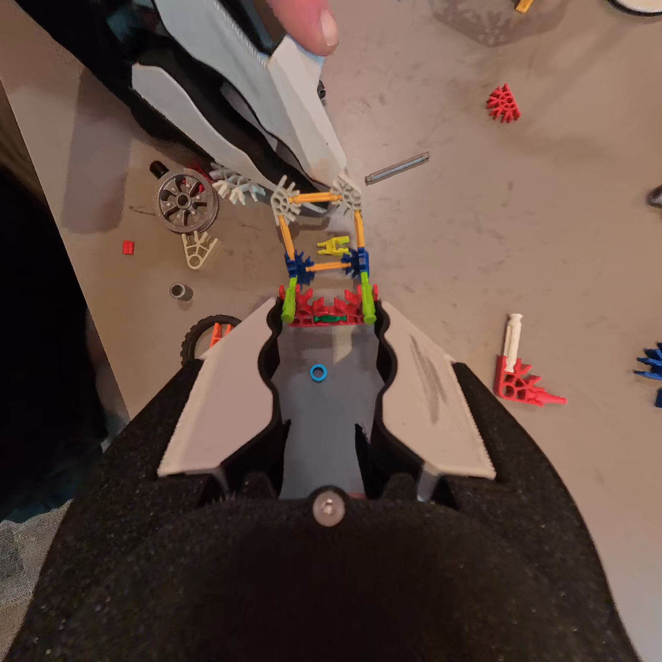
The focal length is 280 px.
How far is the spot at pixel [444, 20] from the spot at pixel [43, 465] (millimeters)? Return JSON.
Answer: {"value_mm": 454}
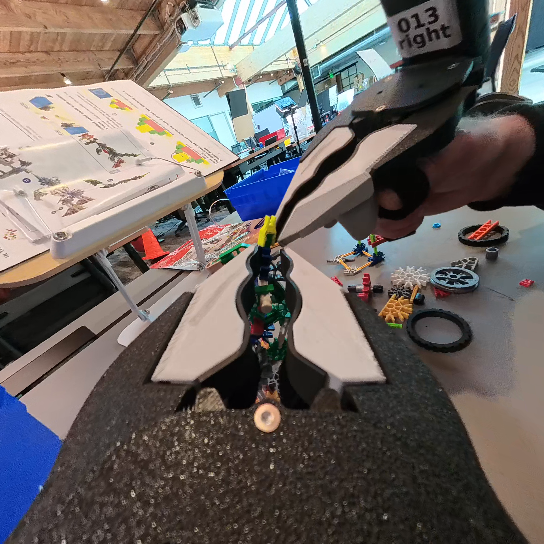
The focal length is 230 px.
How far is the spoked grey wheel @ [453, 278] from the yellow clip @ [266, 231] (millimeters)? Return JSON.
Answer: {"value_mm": 210}
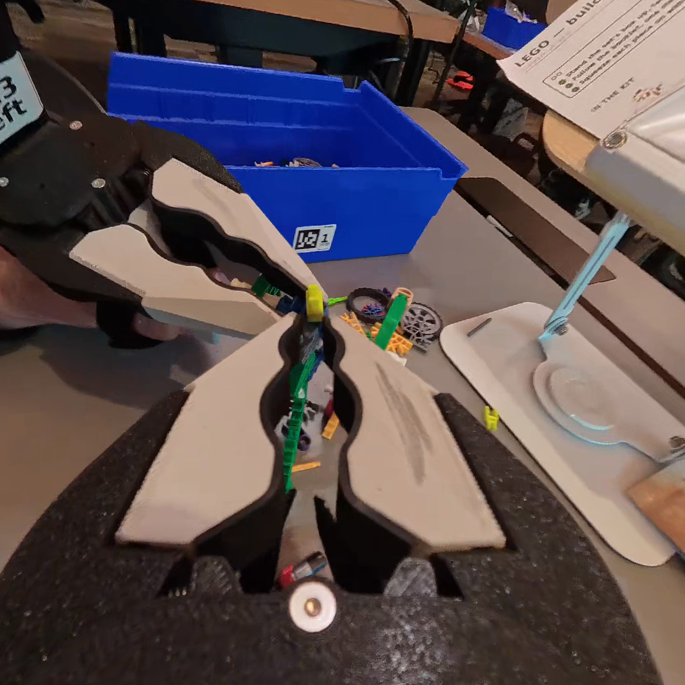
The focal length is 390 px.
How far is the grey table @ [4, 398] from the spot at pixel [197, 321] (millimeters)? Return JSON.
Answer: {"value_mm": 174}
